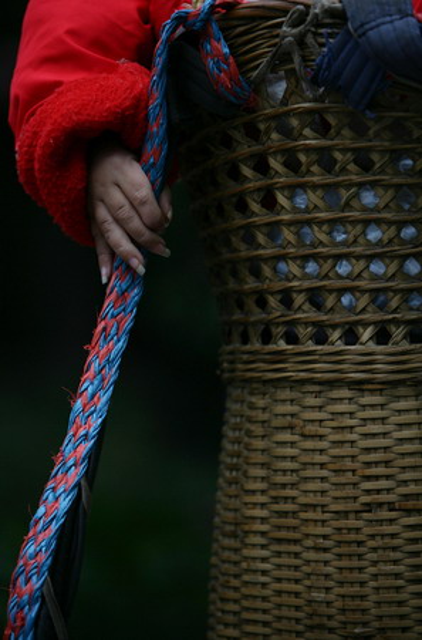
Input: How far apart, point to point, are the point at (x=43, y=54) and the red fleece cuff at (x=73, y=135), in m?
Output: 0.10m
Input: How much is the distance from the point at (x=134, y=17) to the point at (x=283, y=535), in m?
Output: 0.50m
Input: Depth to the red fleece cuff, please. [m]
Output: 1.45m
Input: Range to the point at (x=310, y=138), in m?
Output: 1.46m
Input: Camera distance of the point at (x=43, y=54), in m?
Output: 1.50m
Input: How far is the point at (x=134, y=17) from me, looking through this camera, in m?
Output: 1.53m
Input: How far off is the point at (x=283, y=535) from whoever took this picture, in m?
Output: 1.49m
